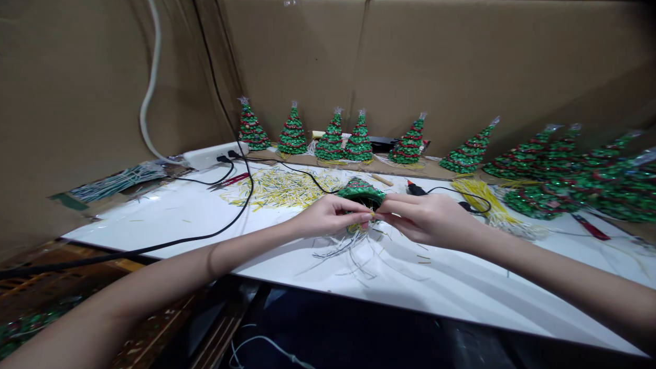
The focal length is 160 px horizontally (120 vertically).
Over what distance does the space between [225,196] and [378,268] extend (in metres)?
0.349

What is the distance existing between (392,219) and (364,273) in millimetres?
117

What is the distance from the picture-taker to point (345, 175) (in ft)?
1.558

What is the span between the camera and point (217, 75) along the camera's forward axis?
45.3 cm

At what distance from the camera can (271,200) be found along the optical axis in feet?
1.164

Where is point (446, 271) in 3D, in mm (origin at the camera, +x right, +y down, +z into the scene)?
(174, 172, 238)

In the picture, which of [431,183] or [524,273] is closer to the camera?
[524,273]

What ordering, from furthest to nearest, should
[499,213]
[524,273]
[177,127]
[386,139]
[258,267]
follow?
1. [386,139]
2. [177,127]
3. [499,213]
4. [258,267]
5. [524,273]

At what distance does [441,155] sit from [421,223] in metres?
0.560

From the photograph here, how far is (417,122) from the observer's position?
483 mm

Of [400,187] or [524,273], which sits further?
[400,187]

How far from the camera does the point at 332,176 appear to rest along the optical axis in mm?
464

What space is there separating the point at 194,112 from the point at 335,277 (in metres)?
0.559

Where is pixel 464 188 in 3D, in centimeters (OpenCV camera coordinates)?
(35.0, 1.5, 42.0)

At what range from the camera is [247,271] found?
0.732ft

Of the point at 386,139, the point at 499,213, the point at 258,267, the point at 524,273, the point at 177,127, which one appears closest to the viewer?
the point at 524,273

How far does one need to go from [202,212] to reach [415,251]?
393 millimetres

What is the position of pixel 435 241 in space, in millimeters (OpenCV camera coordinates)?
(114, 81, 172)

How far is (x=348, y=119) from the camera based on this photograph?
542 millimetres

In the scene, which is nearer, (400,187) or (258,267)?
(258,267)

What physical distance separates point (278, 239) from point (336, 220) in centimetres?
7.8

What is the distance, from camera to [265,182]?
414 millimetres

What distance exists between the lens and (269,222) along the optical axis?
0.305 metres
